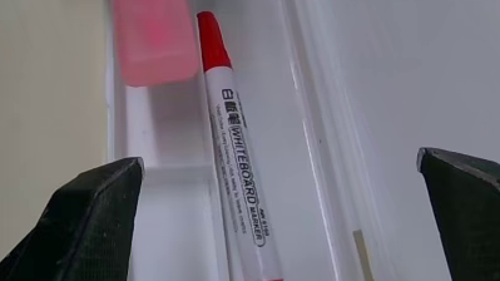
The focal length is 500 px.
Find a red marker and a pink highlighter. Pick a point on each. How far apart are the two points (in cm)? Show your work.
Red marker: pixel (246, 212), depth ≈ 18.1 cm
Pink highlighter: pixel (154, 30), depth ≈ 17.6 cm
Difference in the image plane ≈ 7.3 cm
Depth difference = 18.1 - 17.6 = 0.5 cm
Distance = sqrt(difference in the image plane^2 + depth difference^2) = sqrt(7.3^2 + 0.5^2) = 7.3 cm
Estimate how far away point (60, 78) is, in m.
0.209
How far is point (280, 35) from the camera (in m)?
0.232
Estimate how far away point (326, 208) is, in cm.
19.6
